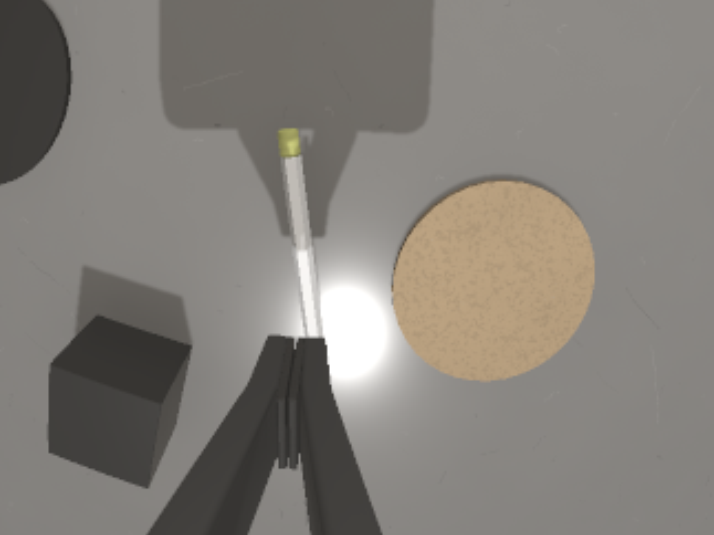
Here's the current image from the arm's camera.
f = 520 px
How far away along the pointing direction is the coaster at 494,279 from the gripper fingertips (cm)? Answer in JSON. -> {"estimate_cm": 6.3}
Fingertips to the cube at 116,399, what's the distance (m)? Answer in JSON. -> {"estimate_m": 0.080}
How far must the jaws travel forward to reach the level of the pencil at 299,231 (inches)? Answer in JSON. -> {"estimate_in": 2.4}
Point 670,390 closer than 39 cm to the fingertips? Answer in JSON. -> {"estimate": true}
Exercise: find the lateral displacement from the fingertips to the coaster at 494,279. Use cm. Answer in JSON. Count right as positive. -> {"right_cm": 7.9}
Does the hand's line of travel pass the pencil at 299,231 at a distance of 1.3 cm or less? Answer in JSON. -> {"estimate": false}
